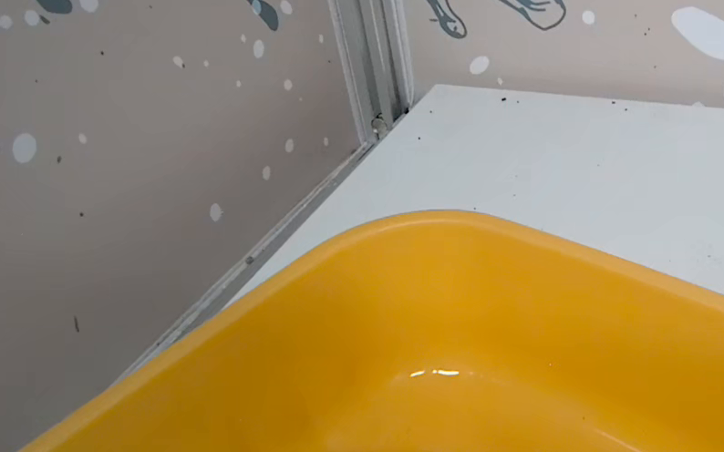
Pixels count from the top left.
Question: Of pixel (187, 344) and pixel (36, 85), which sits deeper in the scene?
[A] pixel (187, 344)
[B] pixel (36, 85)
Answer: B

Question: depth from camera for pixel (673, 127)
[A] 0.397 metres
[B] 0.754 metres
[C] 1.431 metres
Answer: A

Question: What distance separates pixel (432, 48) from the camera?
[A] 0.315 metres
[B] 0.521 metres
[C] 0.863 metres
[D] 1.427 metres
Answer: B

